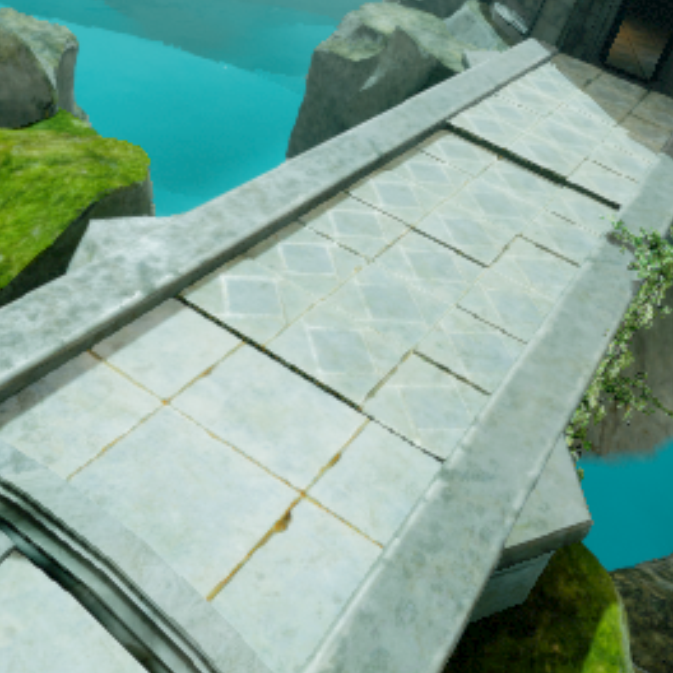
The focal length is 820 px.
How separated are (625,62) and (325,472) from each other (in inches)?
566

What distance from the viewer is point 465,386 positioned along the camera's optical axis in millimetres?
7477

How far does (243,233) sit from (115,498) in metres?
3.23

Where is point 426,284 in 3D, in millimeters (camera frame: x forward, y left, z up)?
(8621, -969, 598)

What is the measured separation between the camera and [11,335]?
6330 mm

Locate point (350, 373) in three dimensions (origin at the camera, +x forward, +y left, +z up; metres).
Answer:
(7.21, -0.13, -0.28)

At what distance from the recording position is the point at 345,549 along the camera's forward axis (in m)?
5.89

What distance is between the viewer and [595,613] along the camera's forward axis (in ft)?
24.0

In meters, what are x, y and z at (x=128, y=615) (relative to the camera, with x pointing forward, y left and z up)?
(4.99, 1.19, -1.57)

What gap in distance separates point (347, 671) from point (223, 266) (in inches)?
162

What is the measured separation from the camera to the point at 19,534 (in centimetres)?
524

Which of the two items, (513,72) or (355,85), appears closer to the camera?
(513,72)

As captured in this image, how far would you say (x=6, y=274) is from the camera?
784 centimetres

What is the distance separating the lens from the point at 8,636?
4.83 metres

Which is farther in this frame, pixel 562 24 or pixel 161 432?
pixel 562 24

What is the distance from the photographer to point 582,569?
302 inches

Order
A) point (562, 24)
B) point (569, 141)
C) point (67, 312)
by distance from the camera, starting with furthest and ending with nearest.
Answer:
point (562, 24)
point (569, 141)
point (67, 312)

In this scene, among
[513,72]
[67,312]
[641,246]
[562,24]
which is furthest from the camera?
[562,24]

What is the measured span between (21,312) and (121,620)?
8.89 feet

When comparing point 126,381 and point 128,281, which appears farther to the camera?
point 128,281

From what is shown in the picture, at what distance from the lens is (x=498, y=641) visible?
6.78 m

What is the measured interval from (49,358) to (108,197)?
8.99 ft

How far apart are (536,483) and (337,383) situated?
1810 mm
